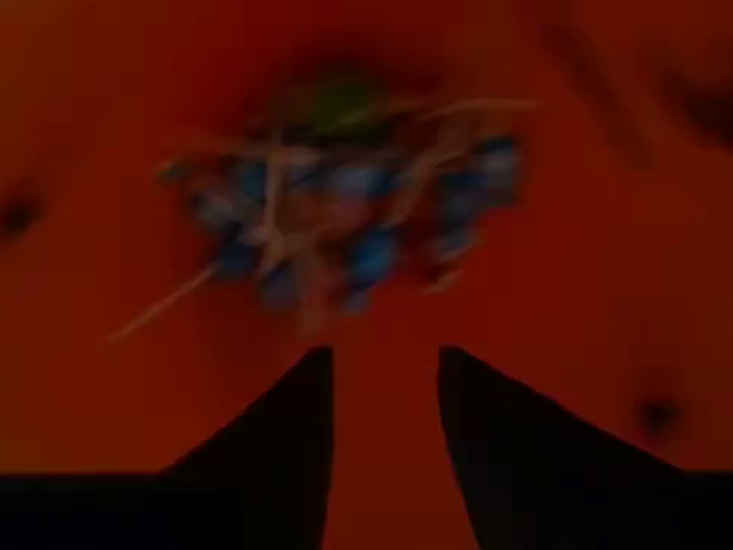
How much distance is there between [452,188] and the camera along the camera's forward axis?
0.634ft

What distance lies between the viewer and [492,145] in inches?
7.22

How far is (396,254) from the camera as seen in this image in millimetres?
212

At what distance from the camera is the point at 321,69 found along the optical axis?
18.0cm

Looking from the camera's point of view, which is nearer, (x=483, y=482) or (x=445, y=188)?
(x=483, y=482)

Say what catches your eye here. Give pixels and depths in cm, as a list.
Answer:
- lollipops [341,199]: 18.9 cm

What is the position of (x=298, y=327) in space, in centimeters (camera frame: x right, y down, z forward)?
(-3.0, 2.3, 21.7)

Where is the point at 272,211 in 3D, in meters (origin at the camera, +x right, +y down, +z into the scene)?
(-0.036, -0.024, 0.188)

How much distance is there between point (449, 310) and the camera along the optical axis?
0.214 meters

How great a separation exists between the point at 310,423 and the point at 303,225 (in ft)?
0.428

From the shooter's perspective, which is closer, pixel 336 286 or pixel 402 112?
pixel 402 112

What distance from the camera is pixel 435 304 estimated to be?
0.216 m

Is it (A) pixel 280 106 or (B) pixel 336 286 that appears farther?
(B) pixel 336 286

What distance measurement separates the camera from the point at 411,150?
186 mm

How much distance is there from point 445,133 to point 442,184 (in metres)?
0.019

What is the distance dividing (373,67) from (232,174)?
0.065 m

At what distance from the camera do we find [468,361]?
9.3 cm

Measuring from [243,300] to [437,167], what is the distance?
0.096m
